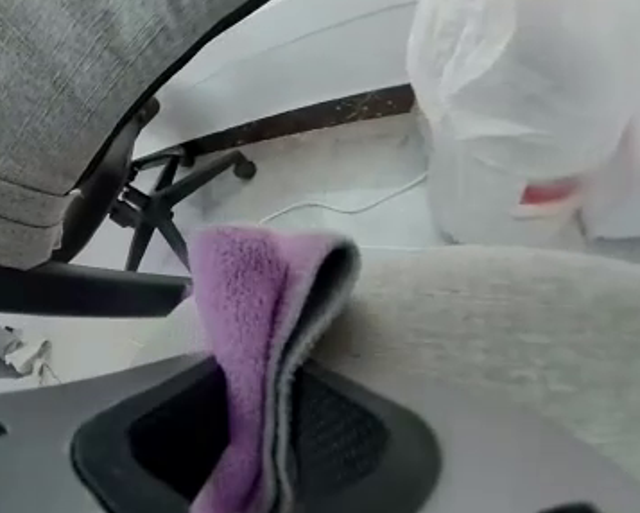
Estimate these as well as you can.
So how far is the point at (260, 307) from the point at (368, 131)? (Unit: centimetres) 72.6
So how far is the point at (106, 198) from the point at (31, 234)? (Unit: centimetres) 37.2
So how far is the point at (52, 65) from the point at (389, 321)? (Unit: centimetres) 18.6
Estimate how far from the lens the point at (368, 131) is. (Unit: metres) 0.702
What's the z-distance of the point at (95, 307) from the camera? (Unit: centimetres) 15.3
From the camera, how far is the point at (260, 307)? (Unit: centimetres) 9.0
